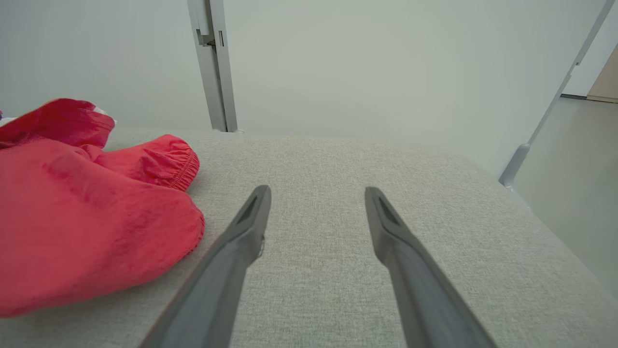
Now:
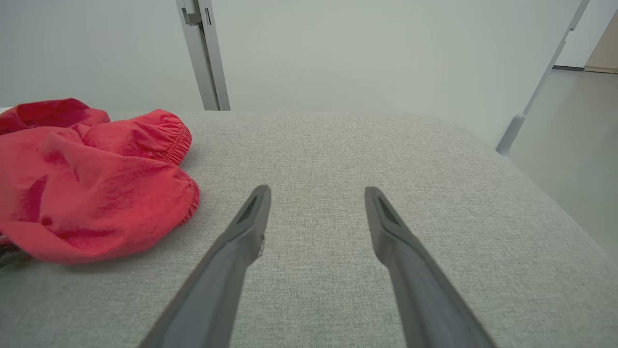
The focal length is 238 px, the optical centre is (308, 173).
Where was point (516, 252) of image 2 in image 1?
[529, 303]
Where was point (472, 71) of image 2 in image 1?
[478, 101]
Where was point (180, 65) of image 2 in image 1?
[190, 84]
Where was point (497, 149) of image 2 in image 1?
[500, 179]
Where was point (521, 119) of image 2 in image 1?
[526, 149]
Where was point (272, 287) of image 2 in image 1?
[276, 337]
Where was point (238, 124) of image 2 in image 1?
[245, 149]
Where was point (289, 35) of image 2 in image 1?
[299, 60]
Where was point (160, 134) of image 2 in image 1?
[168, 161]
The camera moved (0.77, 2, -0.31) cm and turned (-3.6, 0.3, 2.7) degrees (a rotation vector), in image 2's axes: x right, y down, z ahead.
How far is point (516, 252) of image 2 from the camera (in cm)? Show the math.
Same point in image 1: (529, 303)
Lens distortion: too large to triangulate
Estimated depth ≈ 19.7 cm
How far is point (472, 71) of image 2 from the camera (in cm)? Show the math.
Same point in image 1: (478, 101)
Lens distortion: small
With the camera's turn undone = (478, 101) rotated by (3.6, -0.3, -2.7) degrees = (476, 77)
Disparity in y = 77 - 71 = 6 px, too small to triangulate
Estimated depth ≈ 66.9 cm
